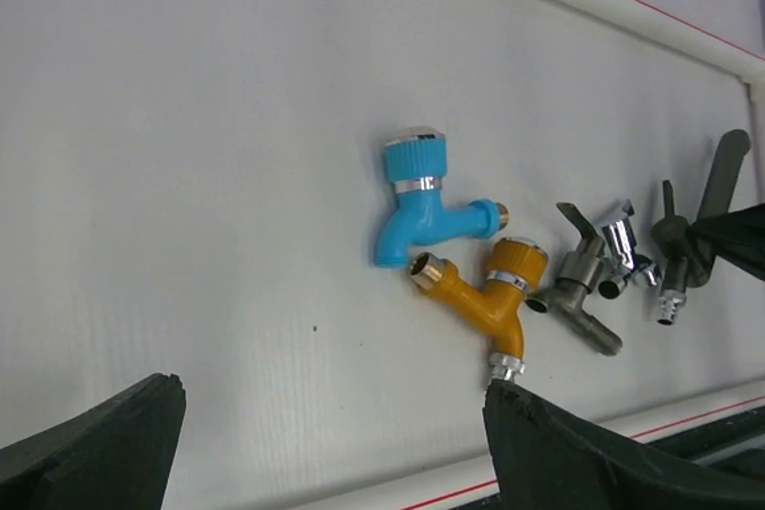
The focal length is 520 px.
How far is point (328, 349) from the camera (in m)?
0.303
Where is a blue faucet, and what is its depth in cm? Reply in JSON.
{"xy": [416, 157], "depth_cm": 30.9}
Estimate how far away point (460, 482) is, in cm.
31.8
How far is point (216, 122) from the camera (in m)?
0.275
